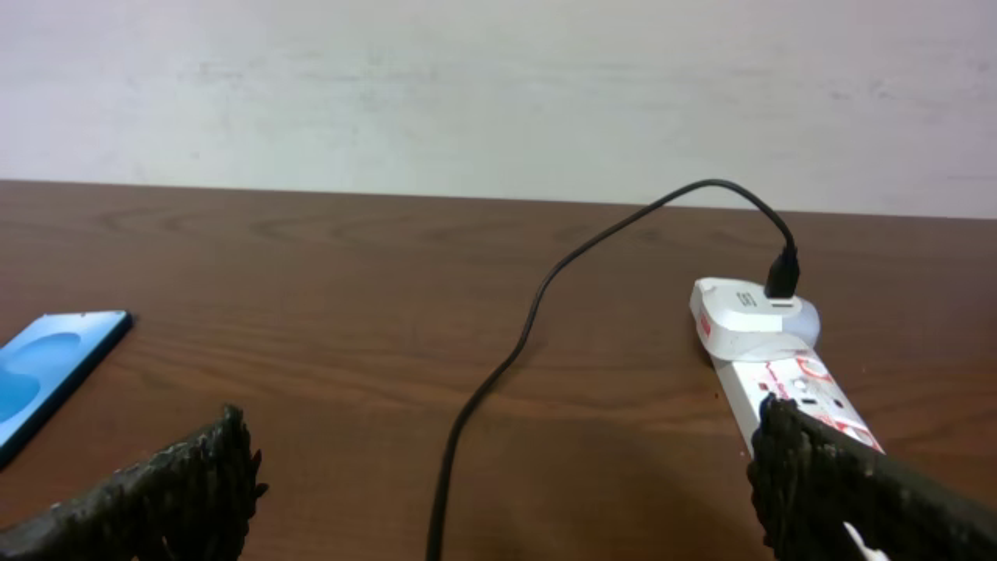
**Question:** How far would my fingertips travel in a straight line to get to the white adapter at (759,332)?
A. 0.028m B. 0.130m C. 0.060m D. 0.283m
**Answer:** D

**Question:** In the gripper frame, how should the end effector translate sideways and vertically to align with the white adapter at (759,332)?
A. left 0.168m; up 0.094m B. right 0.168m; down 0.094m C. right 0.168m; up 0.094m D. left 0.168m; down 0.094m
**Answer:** B

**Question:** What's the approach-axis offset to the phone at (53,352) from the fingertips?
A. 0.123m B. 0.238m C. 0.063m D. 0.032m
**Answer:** B

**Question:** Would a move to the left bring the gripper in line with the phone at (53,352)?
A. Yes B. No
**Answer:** A

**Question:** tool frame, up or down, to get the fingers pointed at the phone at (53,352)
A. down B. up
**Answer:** A

